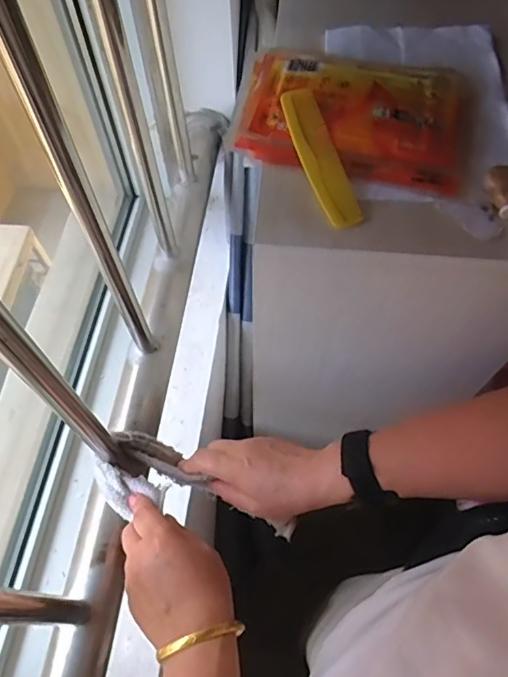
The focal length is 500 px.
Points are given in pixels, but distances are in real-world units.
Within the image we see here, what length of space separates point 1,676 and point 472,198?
0.588 meters

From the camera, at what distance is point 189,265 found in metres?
0.587

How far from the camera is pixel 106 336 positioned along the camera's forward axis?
25.73 inches

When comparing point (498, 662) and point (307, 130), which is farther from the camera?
point (307, 130)

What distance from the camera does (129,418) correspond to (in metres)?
0.484

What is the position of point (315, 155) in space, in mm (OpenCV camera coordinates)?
(46, -135, 373)

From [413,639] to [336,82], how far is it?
1.271 feet

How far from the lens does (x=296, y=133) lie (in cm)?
37.5

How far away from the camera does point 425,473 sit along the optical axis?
38.7cm

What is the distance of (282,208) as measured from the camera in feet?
1.187

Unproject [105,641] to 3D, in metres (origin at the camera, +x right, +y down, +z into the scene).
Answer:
(-0.121, 0.248, 0.412)

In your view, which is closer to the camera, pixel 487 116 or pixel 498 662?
pixel 498 662

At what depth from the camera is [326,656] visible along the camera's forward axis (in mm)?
365

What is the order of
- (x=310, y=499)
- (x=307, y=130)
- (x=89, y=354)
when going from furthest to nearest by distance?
(x=89, y=354) → (x=310, y=499) → (x=307, y=130)

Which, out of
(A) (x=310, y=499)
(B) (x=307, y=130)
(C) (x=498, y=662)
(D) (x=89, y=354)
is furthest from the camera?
(D) (x=89, y=354)

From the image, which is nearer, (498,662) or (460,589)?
(498,662)

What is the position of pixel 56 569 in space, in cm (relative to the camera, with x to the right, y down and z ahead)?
(-20.5, 23.9, 52.2)

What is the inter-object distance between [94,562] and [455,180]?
42.0cm

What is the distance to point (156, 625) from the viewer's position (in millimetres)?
356

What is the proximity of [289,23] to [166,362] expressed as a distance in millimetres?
349

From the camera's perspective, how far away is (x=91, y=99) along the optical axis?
617 mm

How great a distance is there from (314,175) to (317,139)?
31 millimetres

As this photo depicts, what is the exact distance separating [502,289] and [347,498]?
20.2 cm
